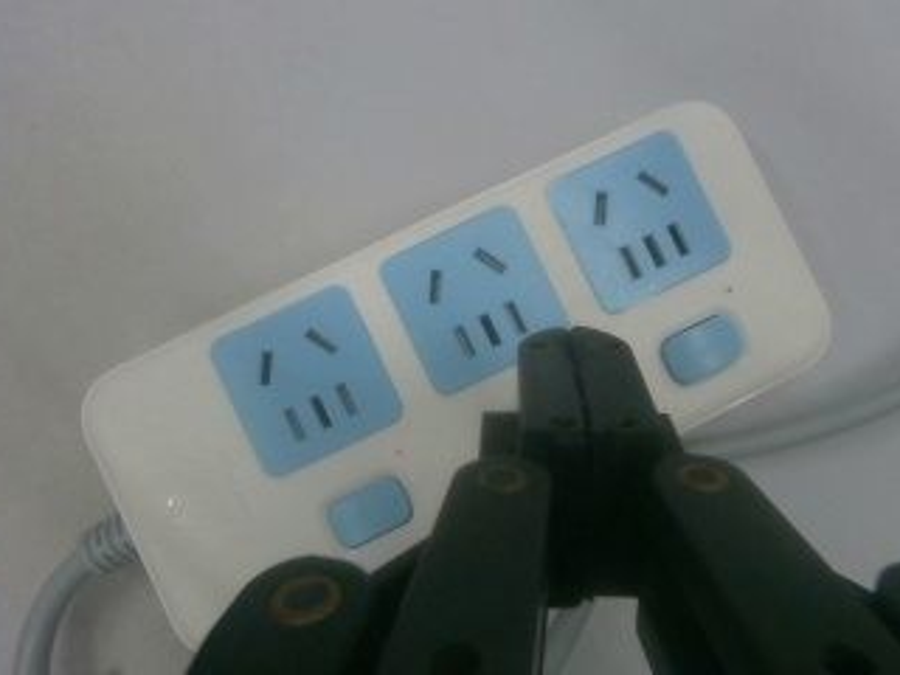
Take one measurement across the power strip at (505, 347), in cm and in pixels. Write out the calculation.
Real span ≈ 16.3 cm
Endpoints: (128, 522), (779, 221)
Span in pixels = √((779 - 128)² + (522 - 221)²) = 717 px
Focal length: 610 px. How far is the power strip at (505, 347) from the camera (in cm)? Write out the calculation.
Depth = focal length × real span / span in pixels = 610 × 16.3 / 717 = 13.9 cm
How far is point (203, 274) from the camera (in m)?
0.17
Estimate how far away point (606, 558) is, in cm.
8.0
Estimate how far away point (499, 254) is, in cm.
14.0
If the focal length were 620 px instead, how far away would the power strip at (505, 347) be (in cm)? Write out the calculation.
Depth = focal length × real span / span in pixels = 620 × 16.3 / 717 = 14.1 cm
